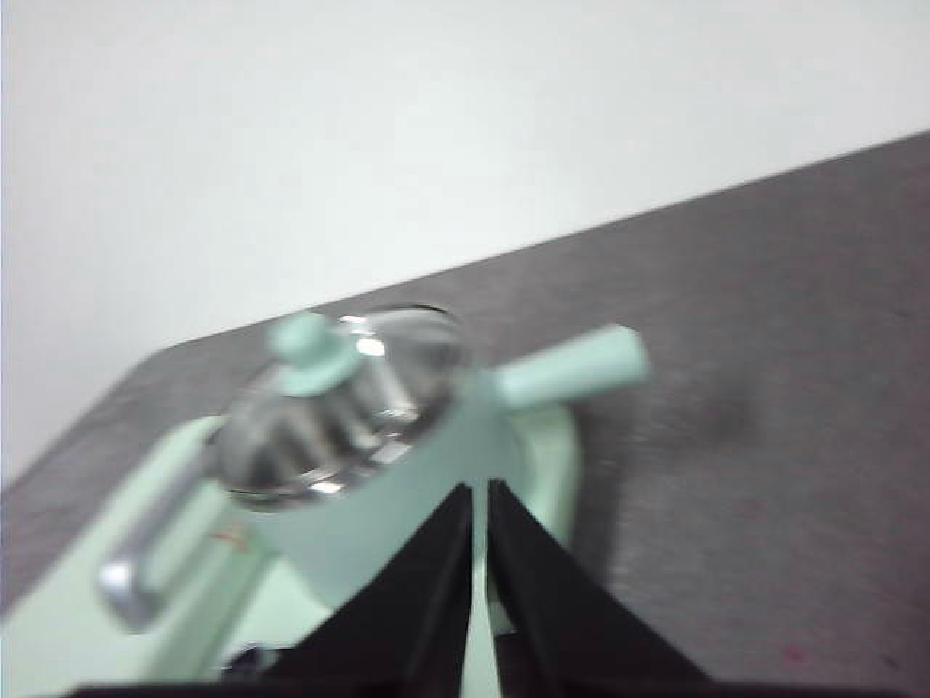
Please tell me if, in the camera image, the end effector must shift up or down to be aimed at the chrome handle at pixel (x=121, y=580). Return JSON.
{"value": "down"}
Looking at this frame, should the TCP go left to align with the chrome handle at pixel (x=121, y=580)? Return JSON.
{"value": true}
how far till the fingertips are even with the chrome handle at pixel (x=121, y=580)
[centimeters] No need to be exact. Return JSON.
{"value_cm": 17}
